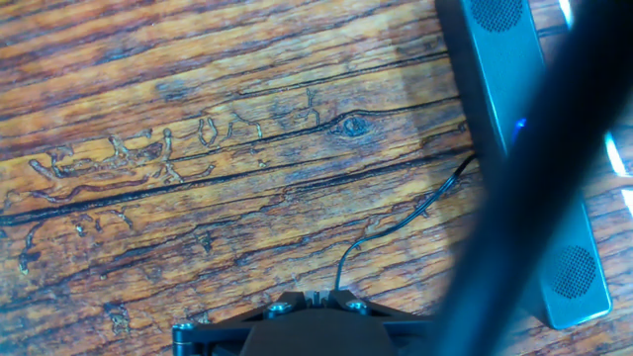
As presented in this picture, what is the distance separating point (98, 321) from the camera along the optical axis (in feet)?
1.397

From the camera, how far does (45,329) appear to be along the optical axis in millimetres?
424

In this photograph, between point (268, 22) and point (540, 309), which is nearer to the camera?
point (540, 309)

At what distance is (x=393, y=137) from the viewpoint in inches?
16.95

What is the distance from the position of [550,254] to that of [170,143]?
35.3 centimetres

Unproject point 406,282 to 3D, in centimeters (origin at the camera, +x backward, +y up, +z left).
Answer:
(-43.0, -9.4, -8.2)

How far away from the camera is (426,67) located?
43.1 centimetres

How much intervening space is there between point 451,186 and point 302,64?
0.185m

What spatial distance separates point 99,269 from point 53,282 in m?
0.045

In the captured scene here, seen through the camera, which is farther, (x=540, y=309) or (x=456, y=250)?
(x=456, y=250)

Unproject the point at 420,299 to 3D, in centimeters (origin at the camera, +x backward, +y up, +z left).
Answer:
(-42.9, -11.0, -9.6)

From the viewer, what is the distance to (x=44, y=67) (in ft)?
1.394

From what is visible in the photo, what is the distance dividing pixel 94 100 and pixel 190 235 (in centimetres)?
15.7

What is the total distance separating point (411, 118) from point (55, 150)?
341 millimetres

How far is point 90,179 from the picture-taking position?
425 millimetres

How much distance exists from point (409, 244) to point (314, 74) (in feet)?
0.616

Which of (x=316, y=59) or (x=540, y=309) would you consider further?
(x=316, y=59)

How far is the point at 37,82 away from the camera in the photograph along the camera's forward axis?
42.5 centimetres

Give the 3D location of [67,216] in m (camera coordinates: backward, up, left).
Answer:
(-0.426, -0.030, 0.240)

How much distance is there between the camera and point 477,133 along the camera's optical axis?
414 millimetres

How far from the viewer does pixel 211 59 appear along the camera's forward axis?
42.7 centimetres
